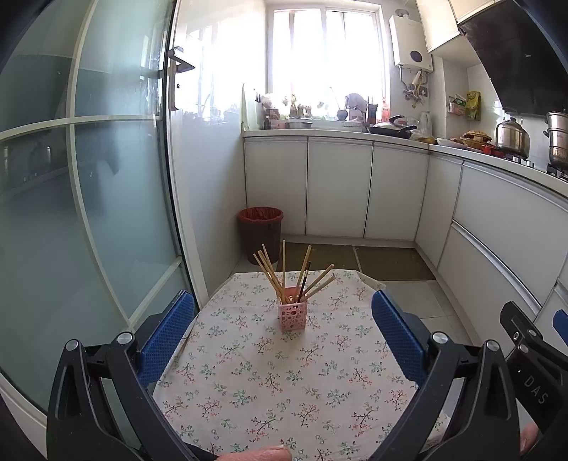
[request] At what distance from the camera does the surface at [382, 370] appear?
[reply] Somewhere near 410 mm.
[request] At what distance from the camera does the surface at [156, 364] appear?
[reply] Somewhere near 67 mm.
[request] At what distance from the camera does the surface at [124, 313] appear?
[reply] Somewhere near 310 mm.
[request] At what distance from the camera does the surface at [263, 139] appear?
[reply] Somewhere near 1261 mm.
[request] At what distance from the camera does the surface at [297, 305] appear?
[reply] Somewhere near 520 mm.
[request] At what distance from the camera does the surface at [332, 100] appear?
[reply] Somewhere near 1621 mm.
